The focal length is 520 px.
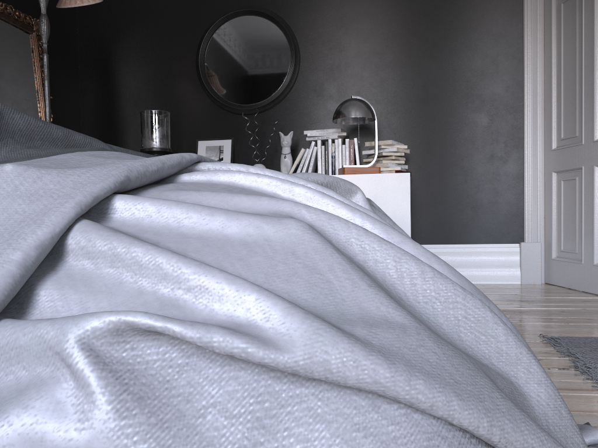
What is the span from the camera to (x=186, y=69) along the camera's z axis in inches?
181

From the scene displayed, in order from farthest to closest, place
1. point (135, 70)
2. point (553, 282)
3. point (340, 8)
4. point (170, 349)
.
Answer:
point (135, 70) > point (340, 8) > point (553, 282) > point (170, 349)

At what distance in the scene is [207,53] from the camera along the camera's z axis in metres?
4.53

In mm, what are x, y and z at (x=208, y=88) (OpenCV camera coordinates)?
(-788, -1276, 4520)

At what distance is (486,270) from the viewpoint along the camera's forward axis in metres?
4.24

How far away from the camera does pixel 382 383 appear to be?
48 cm

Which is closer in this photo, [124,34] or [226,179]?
[226,179]

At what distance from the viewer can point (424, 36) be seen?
4271 mm

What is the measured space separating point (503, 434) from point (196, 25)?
4662 millimetres

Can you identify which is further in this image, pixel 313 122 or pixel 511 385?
pixel 313 122

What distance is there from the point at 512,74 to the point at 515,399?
13.4ft

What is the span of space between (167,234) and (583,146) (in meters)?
3.81

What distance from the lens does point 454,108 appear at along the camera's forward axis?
4.26 meters

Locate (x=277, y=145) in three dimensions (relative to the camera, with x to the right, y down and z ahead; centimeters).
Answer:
(-19, -77, 450)

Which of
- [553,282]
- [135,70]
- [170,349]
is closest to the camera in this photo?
[170,349]

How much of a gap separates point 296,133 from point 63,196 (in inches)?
155

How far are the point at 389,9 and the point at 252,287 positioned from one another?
14.2 ft

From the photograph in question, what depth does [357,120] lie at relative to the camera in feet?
13.1

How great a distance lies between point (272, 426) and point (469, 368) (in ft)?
0.80

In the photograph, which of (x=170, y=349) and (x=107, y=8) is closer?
(x=170, y=349)

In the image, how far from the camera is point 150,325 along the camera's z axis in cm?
45

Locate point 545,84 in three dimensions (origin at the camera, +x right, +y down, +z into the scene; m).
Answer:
(1.96, -1.20, 4.13)

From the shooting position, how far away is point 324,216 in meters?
0.69
